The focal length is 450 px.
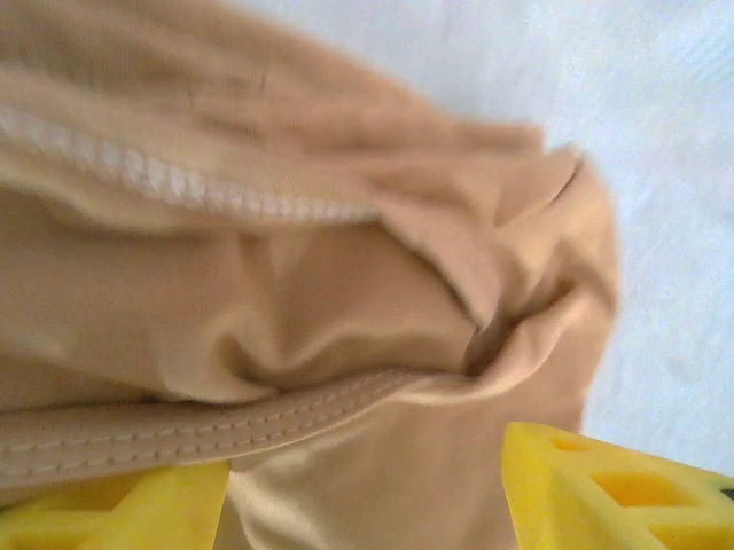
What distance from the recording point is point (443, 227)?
128 millimetres

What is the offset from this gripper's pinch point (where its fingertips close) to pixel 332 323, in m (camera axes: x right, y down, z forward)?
(-0.007, -0.024, 0.012)

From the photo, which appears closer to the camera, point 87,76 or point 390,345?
point 87,76

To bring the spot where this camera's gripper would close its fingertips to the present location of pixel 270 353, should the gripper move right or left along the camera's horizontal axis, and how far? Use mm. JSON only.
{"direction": "left", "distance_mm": 20}

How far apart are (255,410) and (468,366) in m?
0.077

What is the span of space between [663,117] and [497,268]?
0.396 feet

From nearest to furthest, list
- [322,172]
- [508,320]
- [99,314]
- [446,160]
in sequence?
[99,314] < [322,172] < [446,160] < [508,320]

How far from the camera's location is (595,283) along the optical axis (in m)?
0.179

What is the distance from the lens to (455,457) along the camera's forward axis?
0.494ft

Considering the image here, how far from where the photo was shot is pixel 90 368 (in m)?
0.076

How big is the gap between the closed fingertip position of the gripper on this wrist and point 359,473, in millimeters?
40

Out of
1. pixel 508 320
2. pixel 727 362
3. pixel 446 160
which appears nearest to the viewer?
pixel 446 160

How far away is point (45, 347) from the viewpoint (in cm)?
7.3

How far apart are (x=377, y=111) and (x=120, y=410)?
0.300ft

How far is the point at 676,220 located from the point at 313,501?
212mm

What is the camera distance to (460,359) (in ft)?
0.452

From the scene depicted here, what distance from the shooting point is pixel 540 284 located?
0.164 metres

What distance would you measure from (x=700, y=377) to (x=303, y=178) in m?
0.286

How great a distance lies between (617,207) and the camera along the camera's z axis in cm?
18.9

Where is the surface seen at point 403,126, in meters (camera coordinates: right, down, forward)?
(0.012, -0.042, 0.124)

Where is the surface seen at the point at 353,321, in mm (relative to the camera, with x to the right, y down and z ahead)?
(-2, 11, 108)

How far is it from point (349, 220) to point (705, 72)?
0.206 meters

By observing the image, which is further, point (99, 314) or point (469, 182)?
point (469, 182)

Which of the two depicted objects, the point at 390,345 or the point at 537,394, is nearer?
the point at 390,345

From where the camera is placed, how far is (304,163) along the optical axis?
0.104 meters

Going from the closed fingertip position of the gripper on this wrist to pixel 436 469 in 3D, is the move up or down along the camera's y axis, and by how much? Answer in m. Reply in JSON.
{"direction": "down", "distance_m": 0.027}

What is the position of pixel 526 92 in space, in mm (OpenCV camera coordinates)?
(55, -61, 148)
